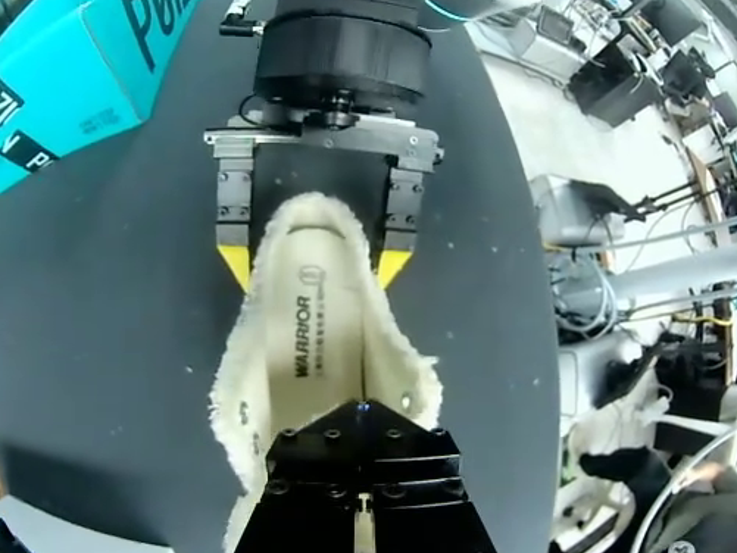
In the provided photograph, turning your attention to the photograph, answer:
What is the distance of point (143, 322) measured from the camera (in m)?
0.19

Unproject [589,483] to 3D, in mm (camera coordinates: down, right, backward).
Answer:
(1047, 1161, -1032)

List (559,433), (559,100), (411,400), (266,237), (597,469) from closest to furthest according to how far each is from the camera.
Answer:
(411,400)
(266,237)
(559,433)
(597,469)
(559,100)

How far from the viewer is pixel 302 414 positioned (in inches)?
6.98

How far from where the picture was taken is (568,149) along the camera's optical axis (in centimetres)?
140.7

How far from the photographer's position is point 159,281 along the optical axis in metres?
0.20

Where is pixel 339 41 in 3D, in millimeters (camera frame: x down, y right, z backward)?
(-73, -9, -76)

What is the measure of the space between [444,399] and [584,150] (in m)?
1.98

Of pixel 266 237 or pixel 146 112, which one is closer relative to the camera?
pixel 266 237

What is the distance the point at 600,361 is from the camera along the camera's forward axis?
2.587 feet

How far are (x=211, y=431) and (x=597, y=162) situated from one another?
220.5 centimetres

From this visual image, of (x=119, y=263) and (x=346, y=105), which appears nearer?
(x=346, y=105)

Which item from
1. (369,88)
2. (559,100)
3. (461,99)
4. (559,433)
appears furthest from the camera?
(559,100)

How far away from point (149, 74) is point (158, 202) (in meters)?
0.15

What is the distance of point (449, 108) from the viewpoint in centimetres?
28.9

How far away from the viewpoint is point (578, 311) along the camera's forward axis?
864 millimetres

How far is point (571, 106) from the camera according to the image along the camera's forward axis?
5.065ft

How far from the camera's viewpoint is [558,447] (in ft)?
0.80

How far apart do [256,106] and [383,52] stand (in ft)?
0.69

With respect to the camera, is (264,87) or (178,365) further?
(178,365)

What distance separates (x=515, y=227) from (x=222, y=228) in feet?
0.83

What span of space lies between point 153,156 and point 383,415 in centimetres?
27.4

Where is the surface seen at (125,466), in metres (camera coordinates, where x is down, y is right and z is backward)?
(0.152, -0.197, -0.157)
